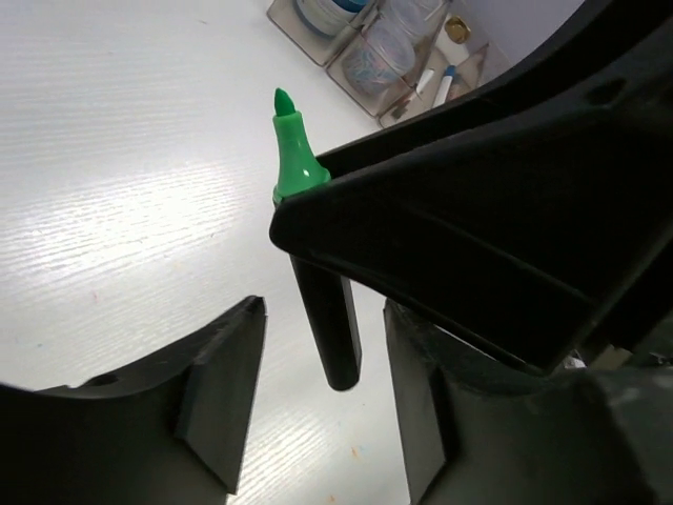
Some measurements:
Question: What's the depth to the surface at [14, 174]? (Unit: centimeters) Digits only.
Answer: 24

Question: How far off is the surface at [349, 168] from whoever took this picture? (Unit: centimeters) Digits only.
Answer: 13

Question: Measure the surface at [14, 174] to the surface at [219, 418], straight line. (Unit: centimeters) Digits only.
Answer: 24

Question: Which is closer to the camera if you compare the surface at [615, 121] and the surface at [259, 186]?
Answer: surface at [615, 121]

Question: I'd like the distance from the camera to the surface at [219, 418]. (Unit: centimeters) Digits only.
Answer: 9

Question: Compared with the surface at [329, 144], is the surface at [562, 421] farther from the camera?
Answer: No

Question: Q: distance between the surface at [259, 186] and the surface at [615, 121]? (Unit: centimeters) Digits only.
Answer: 29

